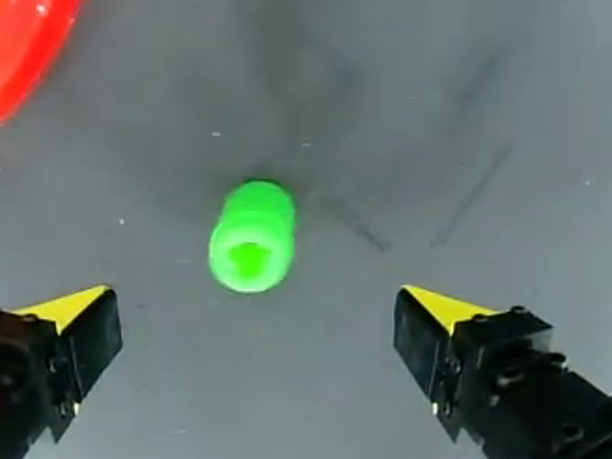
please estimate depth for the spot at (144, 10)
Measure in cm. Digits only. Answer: 13.8
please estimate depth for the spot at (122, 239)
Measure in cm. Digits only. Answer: 16.6
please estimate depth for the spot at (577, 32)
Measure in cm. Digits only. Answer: 15.4
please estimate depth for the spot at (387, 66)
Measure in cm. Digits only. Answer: 15.3
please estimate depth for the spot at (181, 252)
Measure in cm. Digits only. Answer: 17.0
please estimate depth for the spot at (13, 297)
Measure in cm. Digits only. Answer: 17.2
